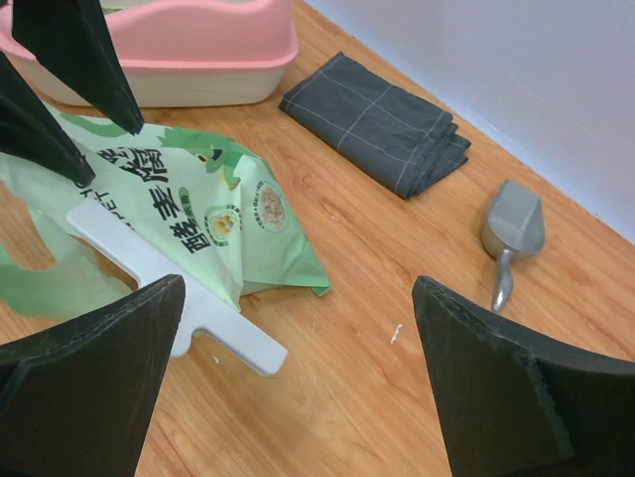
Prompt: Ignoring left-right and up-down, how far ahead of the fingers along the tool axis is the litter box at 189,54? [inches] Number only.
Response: 14.5

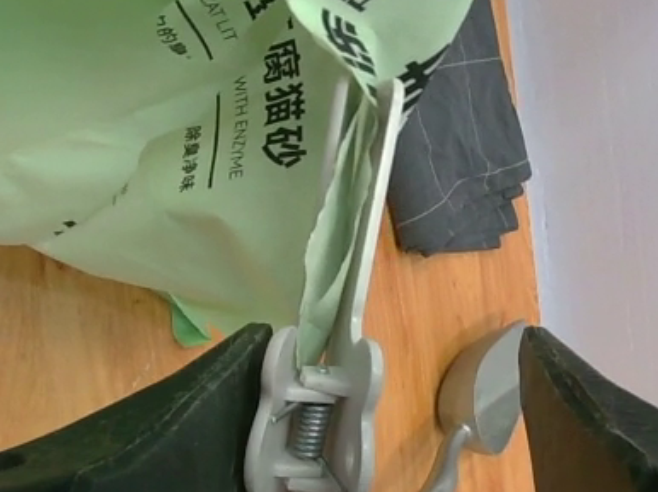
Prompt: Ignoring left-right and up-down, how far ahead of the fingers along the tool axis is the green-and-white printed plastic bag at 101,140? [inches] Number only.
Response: 1.8

